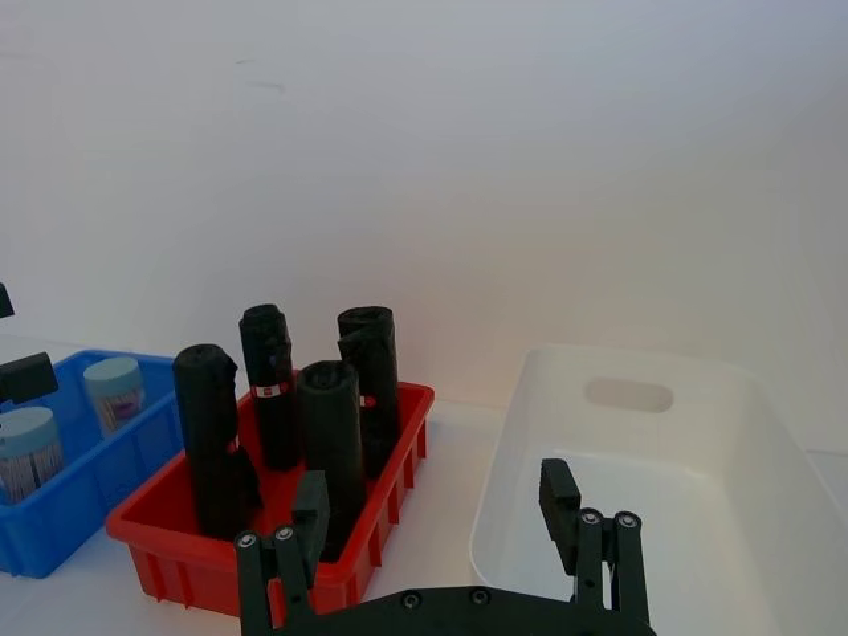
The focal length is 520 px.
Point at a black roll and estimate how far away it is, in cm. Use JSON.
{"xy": [366, 327], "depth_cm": 42.6}
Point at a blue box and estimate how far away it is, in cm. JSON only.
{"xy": [43, 529], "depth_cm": 37.9}
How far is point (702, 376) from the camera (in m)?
0.457
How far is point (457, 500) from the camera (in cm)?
46.6
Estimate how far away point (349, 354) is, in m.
0.432
